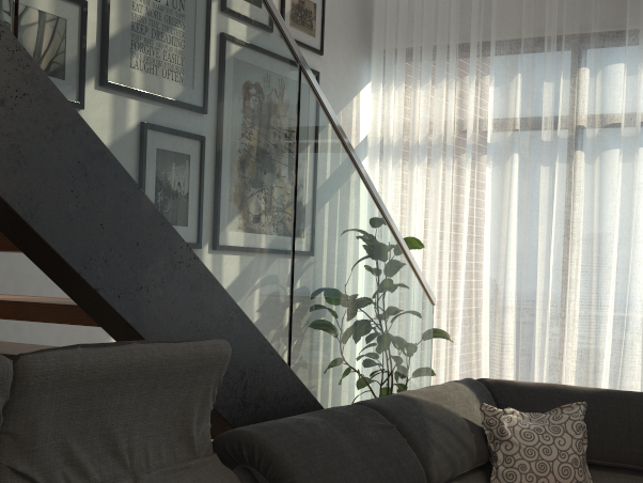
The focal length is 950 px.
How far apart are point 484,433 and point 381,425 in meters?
0.63

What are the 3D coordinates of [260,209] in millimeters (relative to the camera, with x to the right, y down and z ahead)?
(-170, -87, 2667)

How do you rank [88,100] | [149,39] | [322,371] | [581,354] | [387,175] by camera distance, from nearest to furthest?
[88,100]
[149,39]
[322,371]
[581,354]
[387,175]

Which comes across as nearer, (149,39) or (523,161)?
(149,39)

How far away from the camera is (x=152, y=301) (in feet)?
7.27

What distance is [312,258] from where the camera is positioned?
2.91m

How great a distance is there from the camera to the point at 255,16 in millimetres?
2637

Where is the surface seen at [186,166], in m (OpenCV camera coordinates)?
(-0.33, -0.19, 2.39)

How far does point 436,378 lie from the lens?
5322 millimetres

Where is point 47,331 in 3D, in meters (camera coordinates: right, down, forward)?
(-1.01, 0.33, 3.54)

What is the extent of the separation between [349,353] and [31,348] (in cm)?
101

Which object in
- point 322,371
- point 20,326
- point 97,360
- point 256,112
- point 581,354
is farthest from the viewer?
point 581,354

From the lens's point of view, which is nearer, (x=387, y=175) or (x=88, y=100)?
(x=88, y=100)

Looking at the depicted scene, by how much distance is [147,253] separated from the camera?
86.7 inches

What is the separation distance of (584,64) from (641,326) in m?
1.42

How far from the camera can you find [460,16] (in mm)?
5350

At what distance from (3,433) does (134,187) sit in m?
0.66

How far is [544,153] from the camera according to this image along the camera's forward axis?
497cm

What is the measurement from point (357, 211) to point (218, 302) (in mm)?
857

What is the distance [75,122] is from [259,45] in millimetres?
784

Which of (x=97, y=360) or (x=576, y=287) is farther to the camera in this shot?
(x=576, y=287)

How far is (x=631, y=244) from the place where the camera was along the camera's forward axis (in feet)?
15.6

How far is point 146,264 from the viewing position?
7.21 ft
